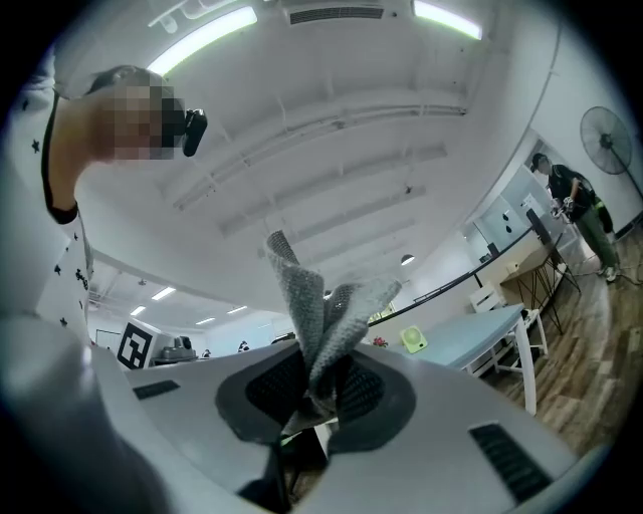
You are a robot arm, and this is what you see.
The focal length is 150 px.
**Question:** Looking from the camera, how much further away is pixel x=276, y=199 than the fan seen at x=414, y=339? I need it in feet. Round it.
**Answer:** Along the optical axis, pixel x=276, y=199 lies beyond the fan seen at x=414, y=339 by 6 feet.

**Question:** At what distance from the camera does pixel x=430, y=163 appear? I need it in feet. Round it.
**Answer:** Pixel x=430, y=163 sits 10 feet from the camera.

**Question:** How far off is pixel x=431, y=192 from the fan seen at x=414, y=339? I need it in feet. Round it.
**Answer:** The Euclidean distance from the fan seen at x=414, y=339 to pixel x=431, y=192 measures 16 feet.

